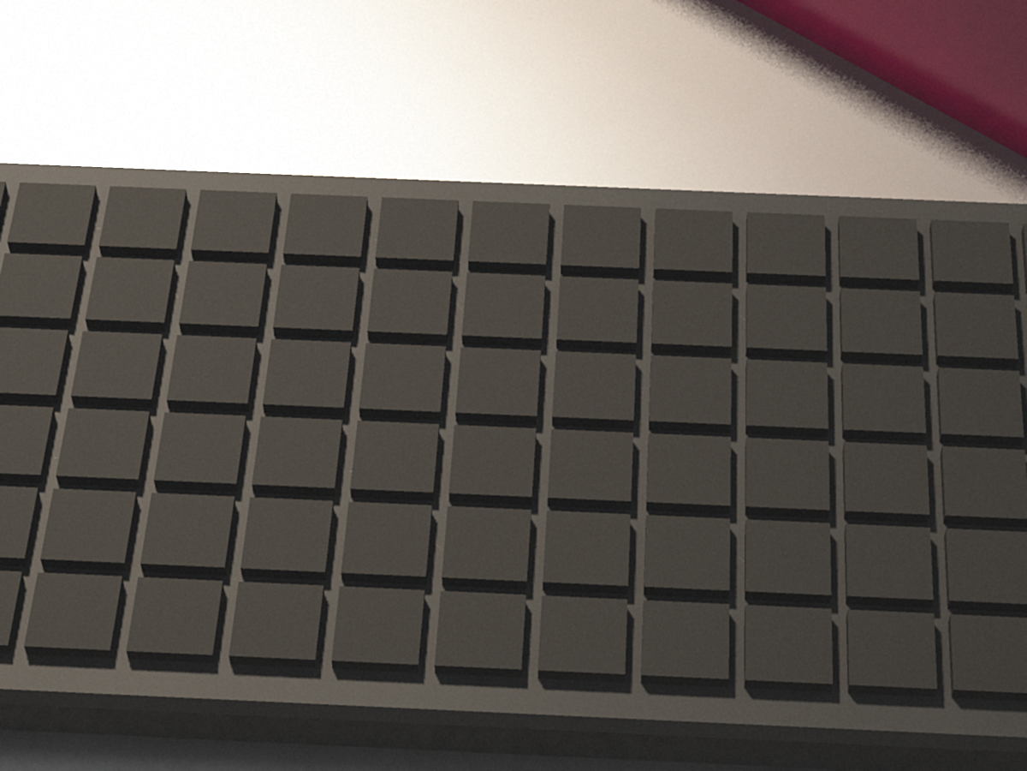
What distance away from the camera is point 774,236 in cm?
55.0

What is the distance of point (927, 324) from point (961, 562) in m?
0.06

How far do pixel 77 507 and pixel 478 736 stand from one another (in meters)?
0.09

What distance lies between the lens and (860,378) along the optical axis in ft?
1.74

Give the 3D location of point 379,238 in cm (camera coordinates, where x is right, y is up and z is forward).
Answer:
(-2.8, 3.0, 55.0)

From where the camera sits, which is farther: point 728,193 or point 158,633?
point 728,193

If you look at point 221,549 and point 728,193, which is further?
point 728,193

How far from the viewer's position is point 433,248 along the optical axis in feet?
1.80

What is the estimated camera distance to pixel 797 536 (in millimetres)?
507

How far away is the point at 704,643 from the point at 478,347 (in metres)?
0.08

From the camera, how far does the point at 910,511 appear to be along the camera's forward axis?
1.675 ft

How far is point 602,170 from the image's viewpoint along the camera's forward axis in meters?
0.58

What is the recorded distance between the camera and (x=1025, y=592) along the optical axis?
50.0cm

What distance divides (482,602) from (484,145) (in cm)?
12.9

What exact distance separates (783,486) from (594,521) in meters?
0.04

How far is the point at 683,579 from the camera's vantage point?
502 mm

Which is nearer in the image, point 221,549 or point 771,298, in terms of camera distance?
point 221,549

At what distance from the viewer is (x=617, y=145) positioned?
58.7 cm

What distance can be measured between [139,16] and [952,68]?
184 millimetres

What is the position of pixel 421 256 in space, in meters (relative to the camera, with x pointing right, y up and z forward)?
(-0.019, 0.026, 0.547)

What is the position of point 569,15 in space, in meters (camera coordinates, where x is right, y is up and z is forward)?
(0.013, 0.084, 0.610)
